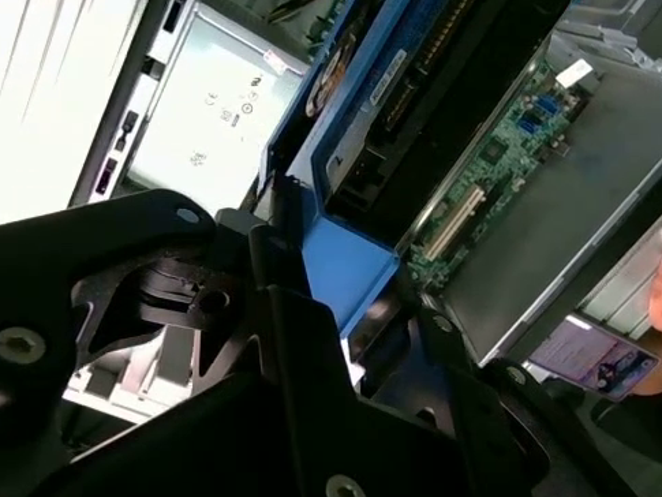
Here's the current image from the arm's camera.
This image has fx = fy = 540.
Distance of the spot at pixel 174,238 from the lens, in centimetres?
9.7 cm
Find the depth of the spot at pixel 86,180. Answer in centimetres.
33.6 cm
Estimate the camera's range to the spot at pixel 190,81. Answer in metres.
0.328 m
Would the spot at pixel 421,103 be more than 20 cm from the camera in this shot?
No
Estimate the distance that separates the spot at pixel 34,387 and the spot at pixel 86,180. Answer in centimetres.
30.7 cm
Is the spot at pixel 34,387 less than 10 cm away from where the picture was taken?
Yes
